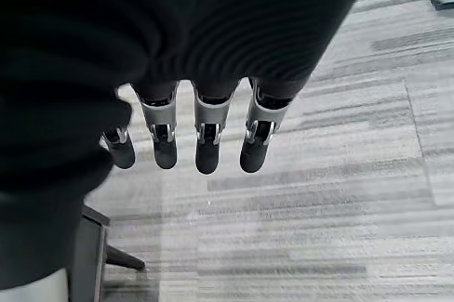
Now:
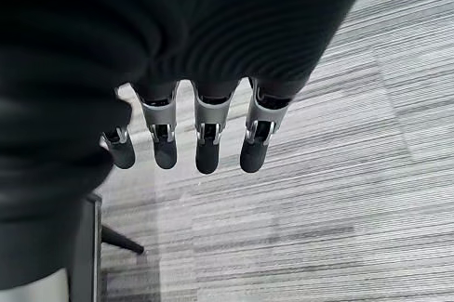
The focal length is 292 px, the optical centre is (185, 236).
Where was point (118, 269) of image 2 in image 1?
[116, 284]
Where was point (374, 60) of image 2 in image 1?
[405, 94]
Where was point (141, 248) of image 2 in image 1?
[142, 264]
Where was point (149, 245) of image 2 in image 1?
[150, 262]
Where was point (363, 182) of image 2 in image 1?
[381, 221]
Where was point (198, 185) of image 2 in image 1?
[208, 204]
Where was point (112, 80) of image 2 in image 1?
on the gripper
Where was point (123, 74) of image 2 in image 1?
on the gripper
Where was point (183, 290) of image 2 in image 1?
out of view
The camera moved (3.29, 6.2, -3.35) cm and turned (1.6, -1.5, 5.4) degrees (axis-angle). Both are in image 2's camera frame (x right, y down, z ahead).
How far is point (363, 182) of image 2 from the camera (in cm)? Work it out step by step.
Match in image 1: (381, 221)
Lens distortion: small
Corrected for the turn = (381, 221) rotated by (-1.6, 1.5, -5.4) degrees = (390, 210)
Disparity in y = 210 - 182 = 28 px
Pixels from centre = 210 - 236 = -26 px
Depth = (focal length * move down - pixels from centre * move ahead) / disparity = (292 * 6.2 - (-26) * (-3.35)) / 28 = (1810.4 - 87.1) / 28 = 1723.3 / 28 = 61.5 cm
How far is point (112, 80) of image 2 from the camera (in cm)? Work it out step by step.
Match in image 1: it moves with the camera, so can't triangulate
Depth ~ 6.5 cm
